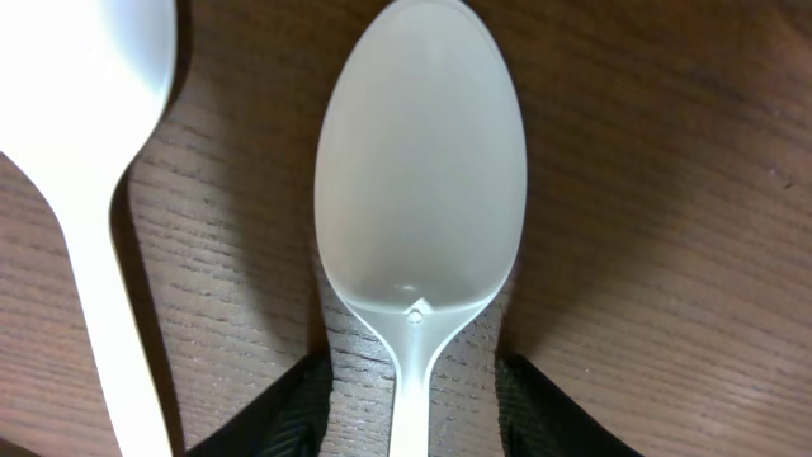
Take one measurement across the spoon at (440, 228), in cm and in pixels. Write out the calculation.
Real span: about 3.9 cm
Opposite edges: (316, 228), (520, 228)
Span in the image = 520 - 316 = 204 px
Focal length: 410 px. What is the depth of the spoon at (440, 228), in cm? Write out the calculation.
Distance from the camera = focal length * real span / span in the image = 410 * 3.9 / 204 = 7.8 cm
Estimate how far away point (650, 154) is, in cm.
7.4
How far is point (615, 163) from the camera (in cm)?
7.4
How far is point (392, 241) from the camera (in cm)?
7.9
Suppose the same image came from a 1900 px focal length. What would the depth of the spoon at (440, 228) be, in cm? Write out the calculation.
Distance from the camera = focal length * real span / span in the image = 1900 * 3.9 / 204 = 36.3 cm
